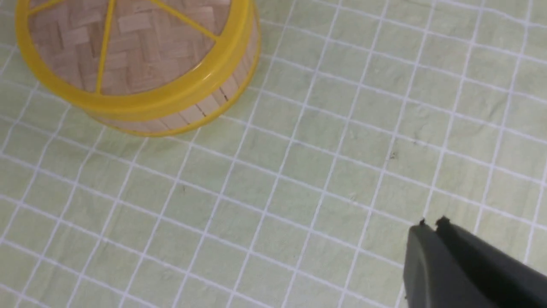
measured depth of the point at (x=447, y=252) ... 9.7 cm.
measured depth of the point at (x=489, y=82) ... 40.3 cm.
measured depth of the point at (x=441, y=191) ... 38.0 cm.
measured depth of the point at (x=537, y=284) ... 8.0 cm.
